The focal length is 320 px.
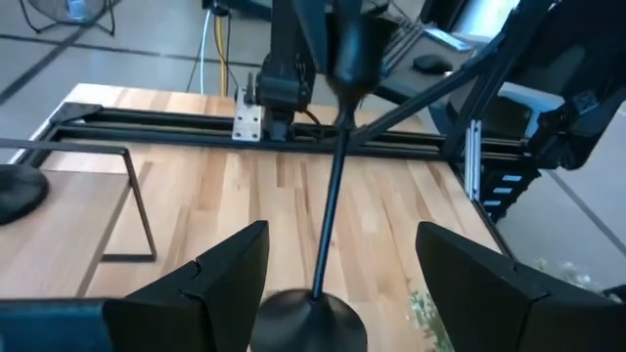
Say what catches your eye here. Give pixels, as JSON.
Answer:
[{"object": "stem", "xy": [330, 209]}]

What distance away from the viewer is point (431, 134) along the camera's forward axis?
0.69 m

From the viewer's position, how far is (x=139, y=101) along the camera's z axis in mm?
639

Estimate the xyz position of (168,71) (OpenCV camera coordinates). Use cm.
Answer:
(-108.5, -79.1, 232.4)

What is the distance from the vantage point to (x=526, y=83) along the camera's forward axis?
0.61 metres

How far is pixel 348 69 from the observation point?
4.81 inches

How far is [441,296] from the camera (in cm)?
9.0

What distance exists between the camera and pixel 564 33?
549 millimetres

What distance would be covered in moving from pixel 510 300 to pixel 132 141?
2.009 ft

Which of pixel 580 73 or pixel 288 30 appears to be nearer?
pixel 288 30

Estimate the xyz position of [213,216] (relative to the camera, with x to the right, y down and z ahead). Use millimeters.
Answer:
(-151, 56, 470)

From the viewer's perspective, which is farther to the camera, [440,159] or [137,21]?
[137,21]

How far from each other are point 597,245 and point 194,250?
6.700ft

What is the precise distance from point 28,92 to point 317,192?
219.6 centimetres

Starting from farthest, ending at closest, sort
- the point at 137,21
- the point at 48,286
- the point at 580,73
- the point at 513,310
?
1. the point at 137,21
2. the point at 580,73
3. the point at 48,286
4. the point at 513,310

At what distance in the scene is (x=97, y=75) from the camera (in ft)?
6.92

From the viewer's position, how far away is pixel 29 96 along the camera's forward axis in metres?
1.82

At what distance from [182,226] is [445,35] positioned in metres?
0.93
